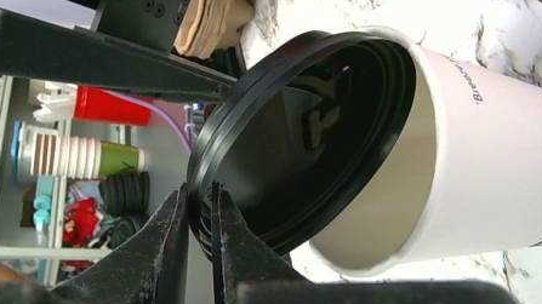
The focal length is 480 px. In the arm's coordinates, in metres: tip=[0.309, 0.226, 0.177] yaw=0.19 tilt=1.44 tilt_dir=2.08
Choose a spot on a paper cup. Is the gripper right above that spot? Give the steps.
Paper cup: at (492, 167)
Spot straight below the gripper: (200, 199)
Error right in the image: about 0.042 m
Error up in the image: about 0.006 m
Image right, in the arm's axes = (cos(yaw), sin(yaw)) = (cos(0.19), sin(0.19)) = (0.982, 0.189)
Image up, in the arm's axes = (-sin(yaw), cos(yaw)) = (-0.189, 0.982)
Move = error right * image right + error up * image up = 0.042 * (0.982, 0.189) + 0.006 * (-0.189, 0.982) = (0.040, 0.014) m
Goal = tip + move = (0.309, 0.226) + (0.040, 0.014) = (0.349, 0.240) m
Distance to move = sqrt(0.040^2 + 0.014^2) = 0.042 m
Lined up (within 0.02 m)? 0.042 >= 0.02, so no
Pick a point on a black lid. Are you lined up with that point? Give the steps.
Black lid: at (309, 122)
Spot straight below the gripper: (200, 199)
Error right in the image: about -0.002 m
Error up in the image: about 0.033 m
Image right, in the arm's axes = (cos(yaw), sin(yaw)) = (cos(0.19), sin(0.19)) = (0.982, 0.189)
Image up, in the arm's axes = (-sin(yaw), cos(yaw)) = (-0.189, 0.982)
Move = error right * image right + error up * image up = -0.002 * (0.982, 0.189) + 0.033 * (-0.189, 0.982) = (-0.008, 0.032) m
Goal = tip + move = (0.309, 0.226) + (-0.008, 0.032) = (0.301, 0.258) m
Distance to move = sqrt((-0.008)^2 + 0.032^2) = 0.033 m
Lined up (within 0.02 m)? 0.033 >= 0.02, so no
